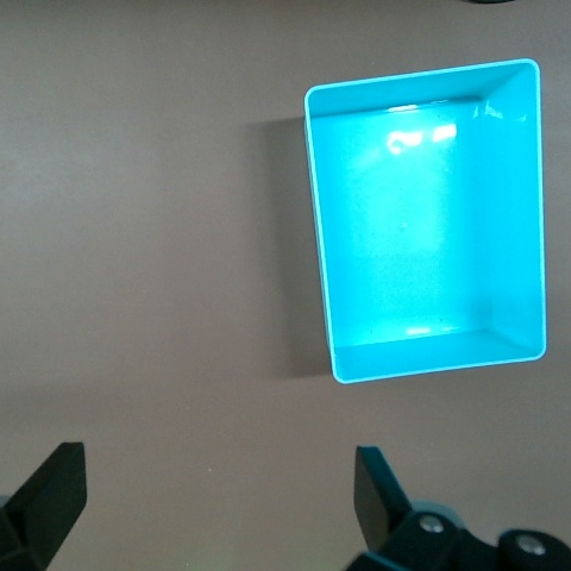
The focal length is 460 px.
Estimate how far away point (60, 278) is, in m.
0.600
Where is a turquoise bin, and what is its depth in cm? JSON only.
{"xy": [425, 159], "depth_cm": 57.5}
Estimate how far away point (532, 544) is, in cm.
9.4
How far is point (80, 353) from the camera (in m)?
0.616
